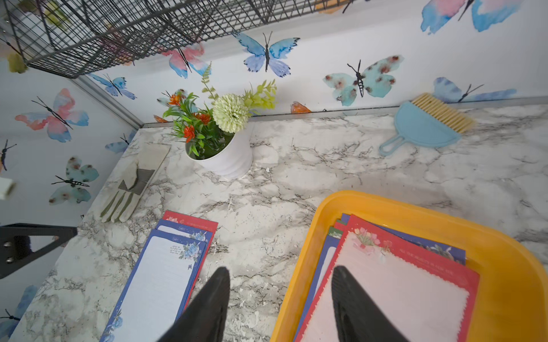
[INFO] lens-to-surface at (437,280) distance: 258 mm
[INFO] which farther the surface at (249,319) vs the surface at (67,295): The surface at (67,295)
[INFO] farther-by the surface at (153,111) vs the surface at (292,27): 328 mm
